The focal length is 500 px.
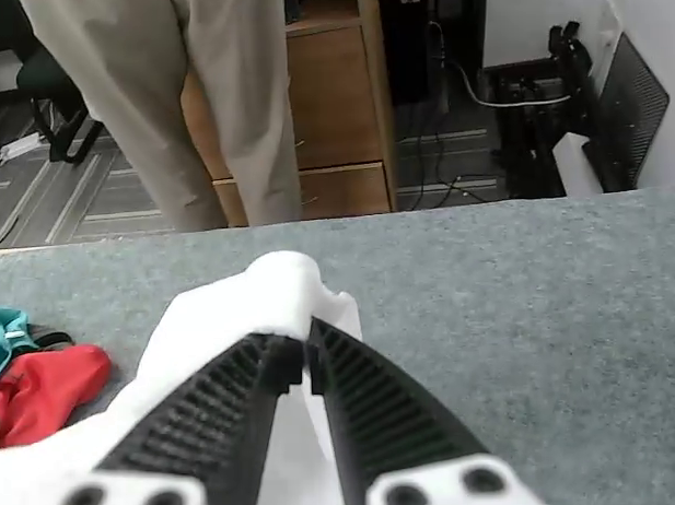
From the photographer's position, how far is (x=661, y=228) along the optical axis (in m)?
0.421

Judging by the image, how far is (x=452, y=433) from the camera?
3.53 inches

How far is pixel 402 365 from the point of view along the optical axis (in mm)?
416

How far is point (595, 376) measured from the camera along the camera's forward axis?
0.371 m

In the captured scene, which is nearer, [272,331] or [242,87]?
[272,331]

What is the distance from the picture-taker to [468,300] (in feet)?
1.415

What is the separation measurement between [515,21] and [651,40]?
40.4cm

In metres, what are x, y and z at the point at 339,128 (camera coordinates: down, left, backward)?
(-0.264, -0.005, -1.052)

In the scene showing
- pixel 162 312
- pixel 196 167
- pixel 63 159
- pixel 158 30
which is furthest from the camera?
pixel 63 159

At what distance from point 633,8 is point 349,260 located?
62.4 cm

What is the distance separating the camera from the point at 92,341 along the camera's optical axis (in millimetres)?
520

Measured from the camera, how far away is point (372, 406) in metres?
0.099

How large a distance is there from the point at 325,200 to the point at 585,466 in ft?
3.013

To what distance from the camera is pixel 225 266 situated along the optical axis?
1.739ft

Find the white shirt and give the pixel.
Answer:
(236, 316)

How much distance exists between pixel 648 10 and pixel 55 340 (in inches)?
33.95

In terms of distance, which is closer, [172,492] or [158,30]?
[172,492]

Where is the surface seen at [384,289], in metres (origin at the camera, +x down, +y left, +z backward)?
(0.034, -0.044, -0.461)
